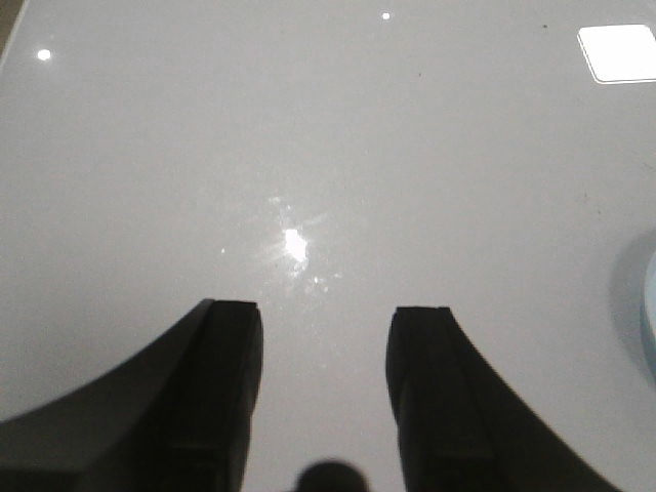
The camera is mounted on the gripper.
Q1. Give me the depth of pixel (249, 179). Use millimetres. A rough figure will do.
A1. 479

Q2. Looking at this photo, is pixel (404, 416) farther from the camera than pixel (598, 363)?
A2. No

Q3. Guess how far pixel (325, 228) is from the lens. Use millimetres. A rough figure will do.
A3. 448

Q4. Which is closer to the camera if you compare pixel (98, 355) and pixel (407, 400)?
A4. pixel (407, 400)

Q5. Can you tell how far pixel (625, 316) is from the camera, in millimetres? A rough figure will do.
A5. 398

